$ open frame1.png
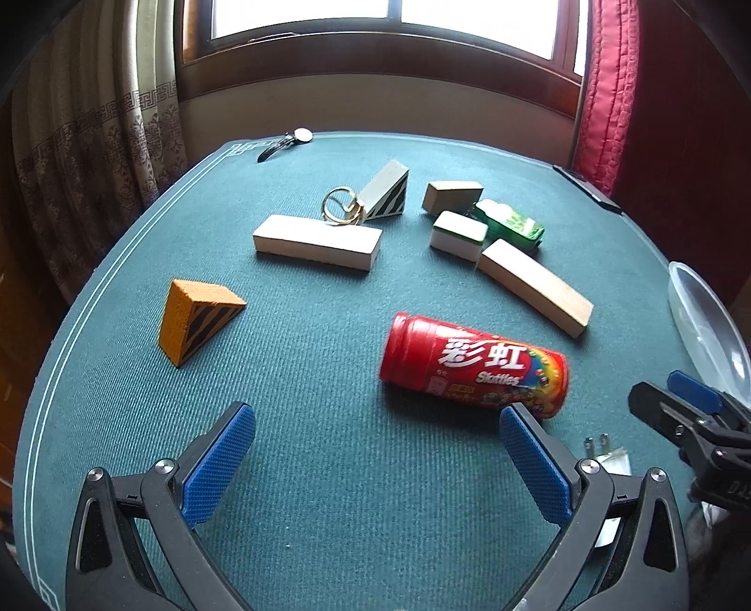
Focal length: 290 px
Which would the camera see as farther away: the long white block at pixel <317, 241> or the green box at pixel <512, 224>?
The green box
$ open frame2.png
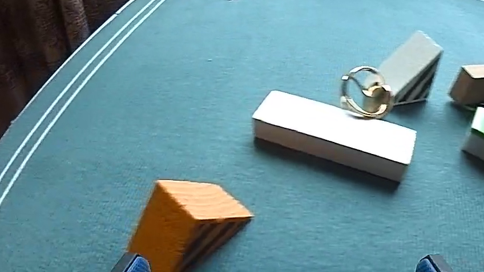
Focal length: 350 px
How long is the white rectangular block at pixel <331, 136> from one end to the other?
~91 mm
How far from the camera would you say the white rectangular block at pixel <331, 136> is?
~188 mm
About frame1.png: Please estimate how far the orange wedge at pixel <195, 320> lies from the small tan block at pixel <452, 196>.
~217 mm
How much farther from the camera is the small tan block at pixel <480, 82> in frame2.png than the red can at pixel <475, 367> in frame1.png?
96 mm
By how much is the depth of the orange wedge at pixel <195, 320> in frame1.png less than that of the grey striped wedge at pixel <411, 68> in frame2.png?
87 mm
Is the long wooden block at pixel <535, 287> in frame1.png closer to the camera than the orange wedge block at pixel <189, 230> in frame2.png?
Nope
